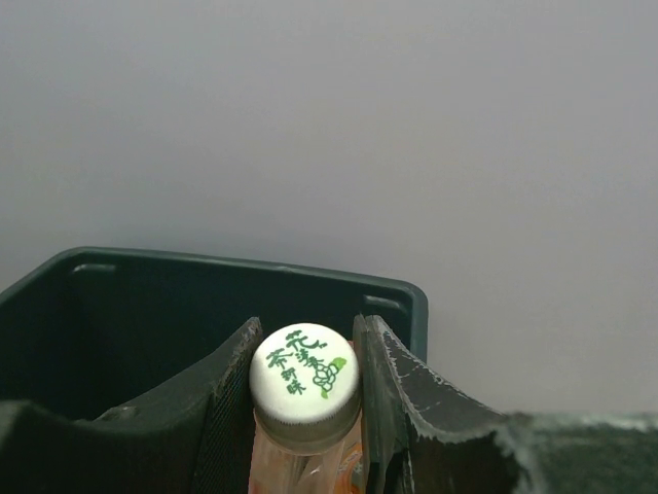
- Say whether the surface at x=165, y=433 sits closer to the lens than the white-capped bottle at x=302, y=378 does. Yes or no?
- yes
